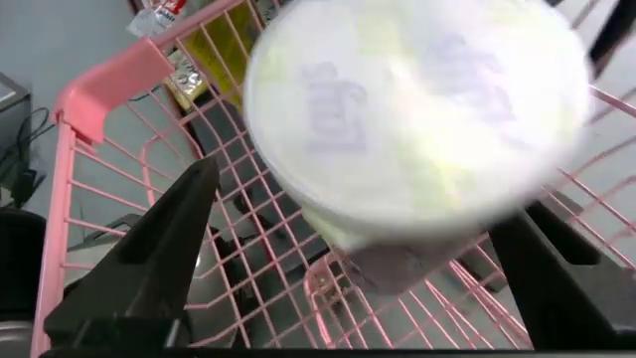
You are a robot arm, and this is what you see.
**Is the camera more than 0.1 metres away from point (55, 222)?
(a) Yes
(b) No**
a

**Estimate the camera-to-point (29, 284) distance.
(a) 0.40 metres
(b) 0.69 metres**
a

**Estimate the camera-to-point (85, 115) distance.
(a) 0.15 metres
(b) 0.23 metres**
b

